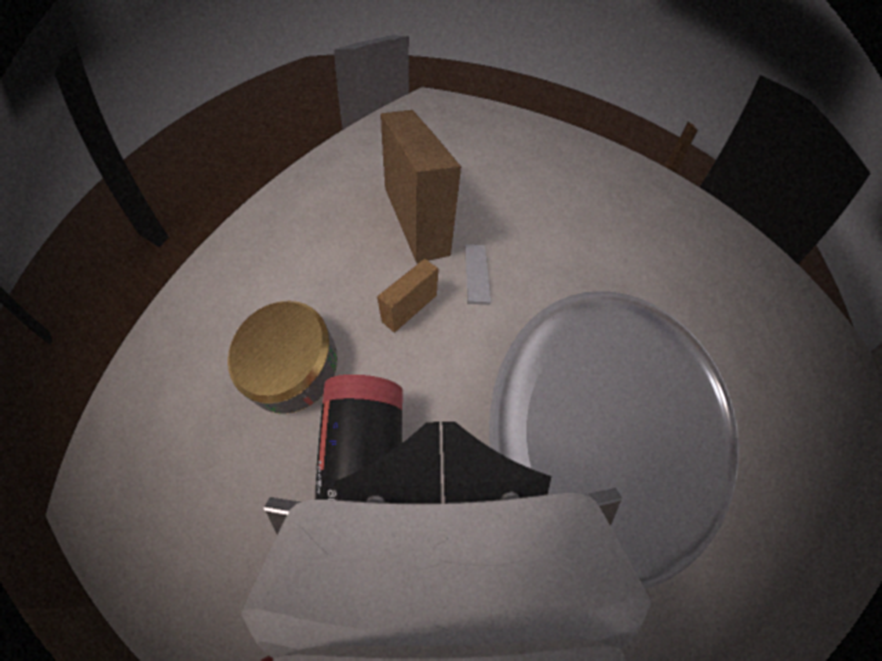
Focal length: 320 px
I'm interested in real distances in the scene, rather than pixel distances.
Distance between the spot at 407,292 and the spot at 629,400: 8.0 inches
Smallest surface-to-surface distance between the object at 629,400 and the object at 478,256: 1.7 inches
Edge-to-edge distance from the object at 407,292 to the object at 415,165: 1.1 inches
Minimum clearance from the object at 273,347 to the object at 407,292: 1.7 inches
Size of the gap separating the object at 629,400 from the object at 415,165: 4.1 inches
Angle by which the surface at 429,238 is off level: 90°
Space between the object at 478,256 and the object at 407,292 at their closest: 1.1 inches
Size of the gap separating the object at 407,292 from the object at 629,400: 3.1 inches
